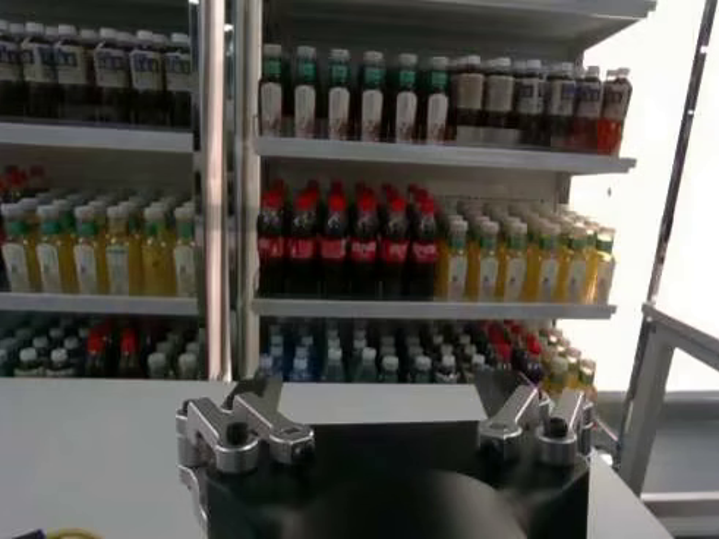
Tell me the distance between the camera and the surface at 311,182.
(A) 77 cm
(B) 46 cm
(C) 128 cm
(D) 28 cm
(C) 128 cm
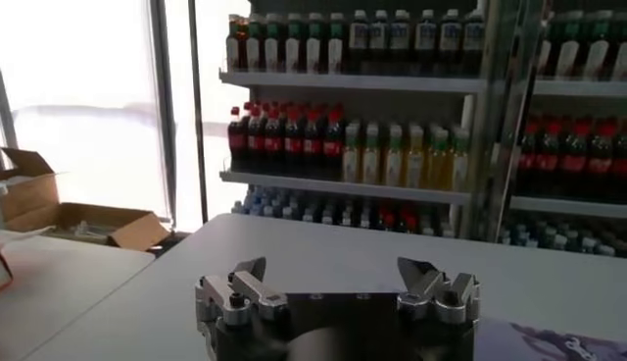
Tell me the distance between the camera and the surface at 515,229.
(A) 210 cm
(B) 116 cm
(B) 116 cm
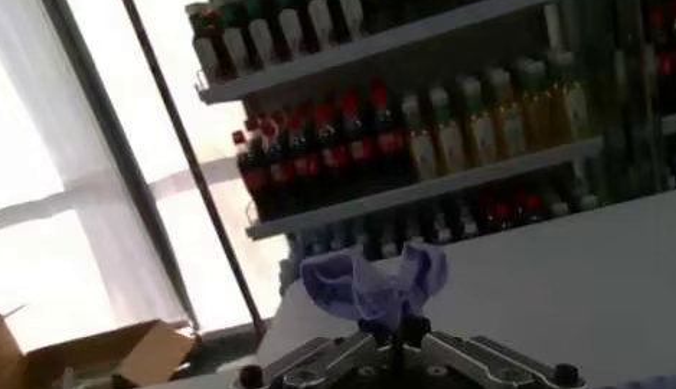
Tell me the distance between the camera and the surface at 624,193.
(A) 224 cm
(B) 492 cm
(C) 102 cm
(C) 102 cm
